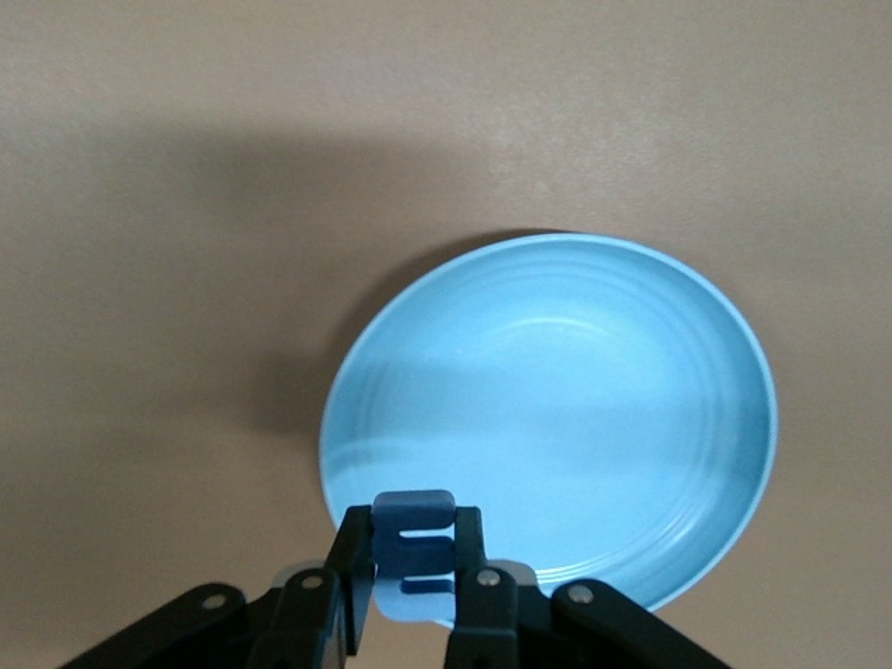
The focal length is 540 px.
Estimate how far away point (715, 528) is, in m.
0.25
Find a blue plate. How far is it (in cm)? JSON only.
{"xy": [562, 379], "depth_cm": 24.4}
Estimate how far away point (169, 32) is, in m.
0.20
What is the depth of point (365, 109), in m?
0.21
